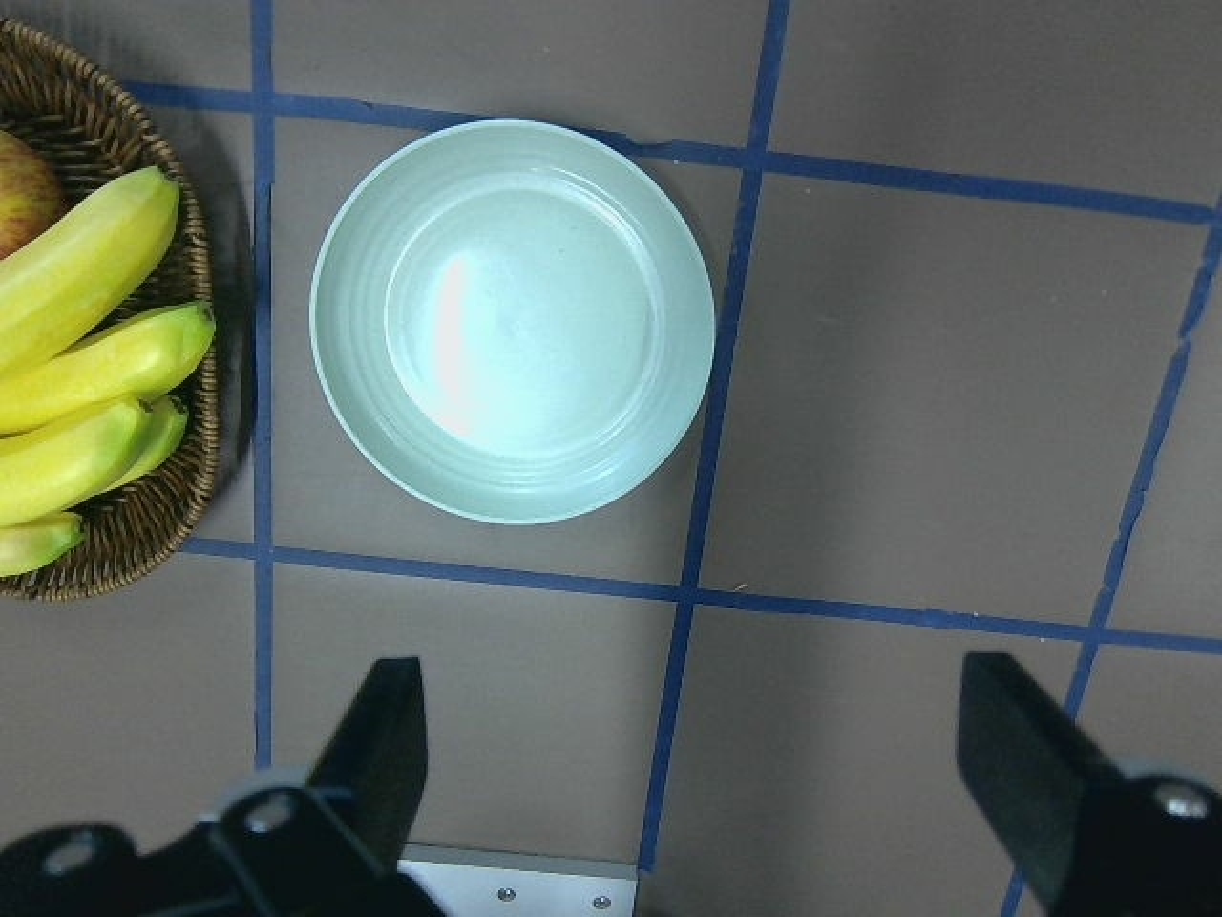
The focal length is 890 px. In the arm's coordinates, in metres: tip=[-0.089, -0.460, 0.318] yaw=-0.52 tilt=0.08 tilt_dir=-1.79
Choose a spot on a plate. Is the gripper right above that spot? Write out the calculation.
Plate: pixel (510, 297)
Spot straight below the gripper: (646, 361)
Error right in the image ≈ -0.066 m
Error up in the image ≈ 0.033 m
Image right, in the arm's axes = (cos(yaw), sin(yaw)) = (cos(-0.52), sin(-0.52)) = (0.868, -0.497)
Image up, in the arm's axes = (-sin(yaw), cos(yaw)) = (0.497, 0.868)
Move = error right * image right + error up * image up = -0.066 * (0.868, -0.497) + 0.033 * (0.497, 0.868) = (-0.041, 0.061) m
Goal = tip + move = (-0.089, -0.460) + (-0.041, 0.061) = (-0.130, -0.399) m
Distance to move = sqrt((-0.041)^2 + 0.061^2) = 0.073 m
Lined up (within 0.02 m)? 0.073 >= 0.02, so no
